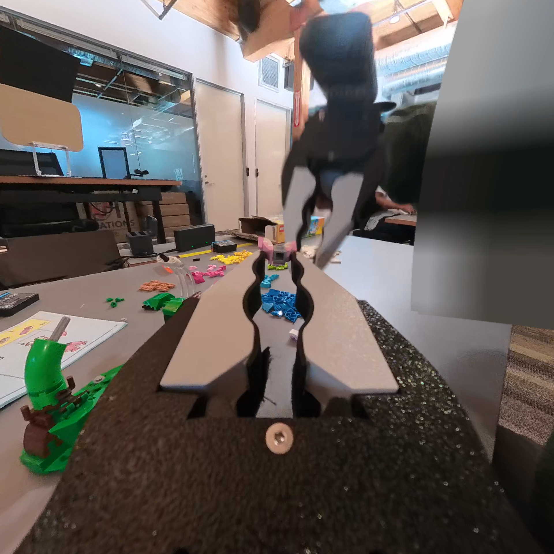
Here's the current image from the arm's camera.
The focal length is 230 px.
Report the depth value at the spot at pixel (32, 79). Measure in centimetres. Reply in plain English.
The distance from the camera to the spot at pixel (32, 79) is 106.5 cm.

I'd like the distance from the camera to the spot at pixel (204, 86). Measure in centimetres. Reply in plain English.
The distance between the lens and the spot at pixel (204, 86) is 369.8 cm.

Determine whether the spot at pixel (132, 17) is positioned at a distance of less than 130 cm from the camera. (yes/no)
No

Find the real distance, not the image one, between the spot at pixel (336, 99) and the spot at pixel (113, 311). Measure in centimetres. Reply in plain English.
A string stretched from the spot at pixel (336, 99) to the spot at pixel (113, 311) would measure 36.4 cm.

